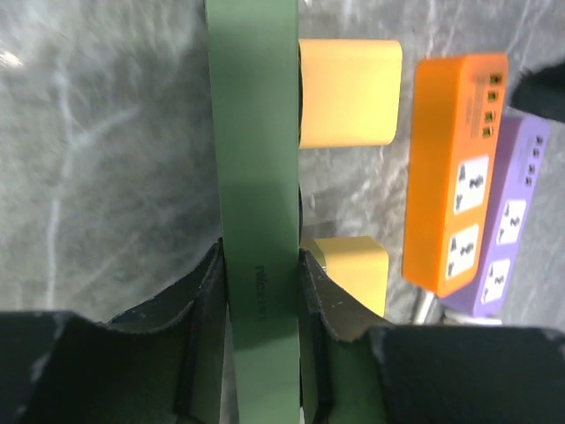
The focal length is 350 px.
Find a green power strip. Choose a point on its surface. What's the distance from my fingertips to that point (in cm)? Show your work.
Where the fingertips would meet: at (267, 255), depth ≈ 14.9 cm
Green power strip: at (252, 33), depth ≈ 10.2 cm
Forward = object depth - fingertip depth = 10.2 - 14.9 = -4.7 cm
Right of the fingertips ≈ -0.3 cm
Down from the fingertips ≈ -7.2 cm
Total distance = sqrt(forward^2 + right^2 + down^2) = sqrt((-4.7)^2 + (-0.3)^2 + (-7.2)^2) = 8.6 cm
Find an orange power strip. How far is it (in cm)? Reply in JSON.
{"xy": [457, 90], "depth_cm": 19.2}
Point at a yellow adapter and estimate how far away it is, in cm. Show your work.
Pixel: (350, 75)
Edges: (351, 40), (351, 146)
Span in the image = 146 - 40 = 106 px
Physical span ≈ 4.0 cm
Depth = focal length * physical span / span in the image = 350 * 4.0 / 106 = 13.2 cm
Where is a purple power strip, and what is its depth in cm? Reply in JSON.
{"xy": [523, 140], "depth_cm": 24.4}
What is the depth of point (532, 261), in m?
0.400
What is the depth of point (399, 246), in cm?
25.2
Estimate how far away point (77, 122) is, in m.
0.126
